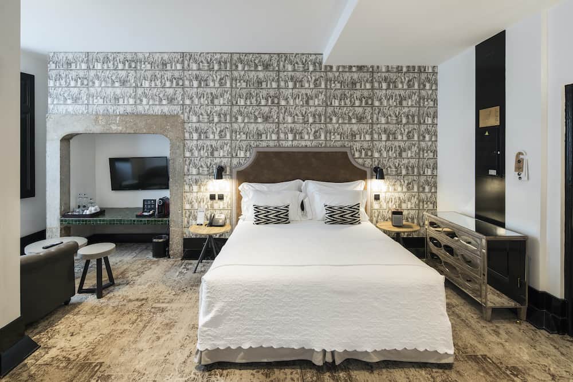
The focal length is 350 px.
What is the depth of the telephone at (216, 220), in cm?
483.2
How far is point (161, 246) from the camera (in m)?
5.000
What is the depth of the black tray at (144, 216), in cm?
505.1
